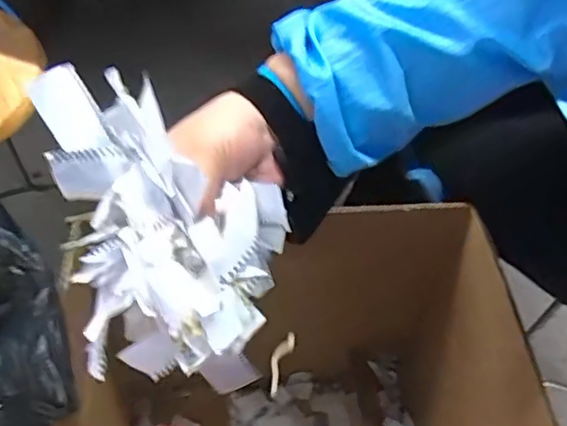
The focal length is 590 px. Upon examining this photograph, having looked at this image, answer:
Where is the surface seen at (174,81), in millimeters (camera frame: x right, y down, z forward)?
(-316, -380, 1717)

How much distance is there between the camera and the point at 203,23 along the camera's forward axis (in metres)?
1.697

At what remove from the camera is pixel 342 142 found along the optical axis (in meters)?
0.369

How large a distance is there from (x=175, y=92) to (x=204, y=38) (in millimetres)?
177

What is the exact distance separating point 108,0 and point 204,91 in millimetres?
359

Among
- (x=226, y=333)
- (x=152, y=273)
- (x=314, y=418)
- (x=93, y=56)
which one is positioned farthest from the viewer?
(x=93, y=56)

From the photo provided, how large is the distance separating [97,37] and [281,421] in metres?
1.141

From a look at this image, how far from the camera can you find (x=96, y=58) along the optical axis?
1.579 m

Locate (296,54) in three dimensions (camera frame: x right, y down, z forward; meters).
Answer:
(0.008, -0.095, 0.358)

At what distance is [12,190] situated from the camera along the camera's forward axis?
3.734 feet

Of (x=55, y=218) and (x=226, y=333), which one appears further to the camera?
(x=55, y=218)

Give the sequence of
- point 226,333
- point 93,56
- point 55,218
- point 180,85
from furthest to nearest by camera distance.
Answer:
point 180,85 > point 93,56 > point 55,218 > point 226,333

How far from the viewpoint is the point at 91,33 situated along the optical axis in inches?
61.20

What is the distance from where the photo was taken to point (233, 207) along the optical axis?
341 mm

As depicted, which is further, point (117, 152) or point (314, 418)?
point (314, 418)

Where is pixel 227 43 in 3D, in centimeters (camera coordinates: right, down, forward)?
(-16.5, -49.9, 174.9)

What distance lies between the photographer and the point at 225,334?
32.2 centimetres

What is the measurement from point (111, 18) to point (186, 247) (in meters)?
1.421

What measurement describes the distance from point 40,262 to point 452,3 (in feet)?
1.293

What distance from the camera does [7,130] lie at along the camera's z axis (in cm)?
66.4

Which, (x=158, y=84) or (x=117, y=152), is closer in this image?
(x=117, y=152)

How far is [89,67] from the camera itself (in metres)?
1.554

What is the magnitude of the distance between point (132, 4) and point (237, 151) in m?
1.385
